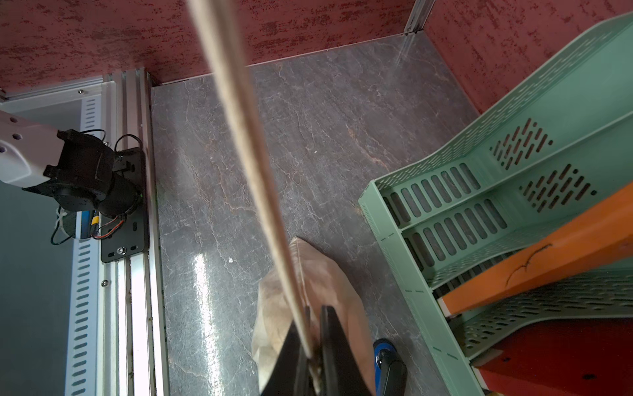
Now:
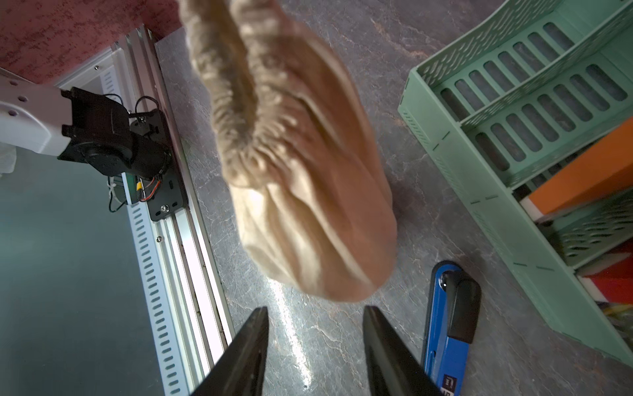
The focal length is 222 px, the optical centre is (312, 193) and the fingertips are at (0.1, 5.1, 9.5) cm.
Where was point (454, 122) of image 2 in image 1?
[397, 228]
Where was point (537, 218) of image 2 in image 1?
[447, 316]
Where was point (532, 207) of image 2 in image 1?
[444, 306]
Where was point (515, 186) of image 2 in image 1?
[434, 287]
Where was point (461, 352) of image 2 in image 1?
out of view
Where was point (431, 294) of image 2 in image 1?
[369, 368]
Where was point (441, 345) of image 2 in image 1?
out of view
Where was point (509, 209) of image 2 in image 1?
[429, 304]
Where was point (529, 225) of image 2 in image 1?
[442, 320]
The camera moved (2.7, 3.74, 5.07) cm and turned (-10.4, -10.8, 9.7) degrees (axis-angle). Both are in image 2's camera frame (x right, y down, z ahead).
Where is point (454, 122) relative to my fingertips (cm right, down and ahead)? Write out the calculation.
Same point in image 1: (397, 228)
Lens distortion: small, but non-square pixels can throw off triangulation
Estimated depth ≈ 24.4 cm
Right of the camera ≈ 15.6 cm
Down from the camera ≈ -7.2 cm
Offset = (right, down, depth) - fingertips = (15.6, -7.2, 24.4) - (0.1, 5.1, 9.5) = (15.5, -12.3, 14.9) cm
Would closing now pinch that exact spot? no
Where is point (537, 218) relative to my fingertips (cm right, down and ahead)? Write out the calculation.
Same point in image 1: (447, 316)
Lens distortion: small, but non-square pixels can throw off triangulation
Estimated depth ≈ 21.4 cm
Right of the camera ≈ 21.8 cm
Down from the camera ≈ 2.3 cm
Offset = (right, down, depth) - fingertips = (21.8, 2.3, 21.4) - (0.1, 5.1, 9.5) = (21.7, -2.8, 11.9) cm
Would closing now pinch that exact spot? no
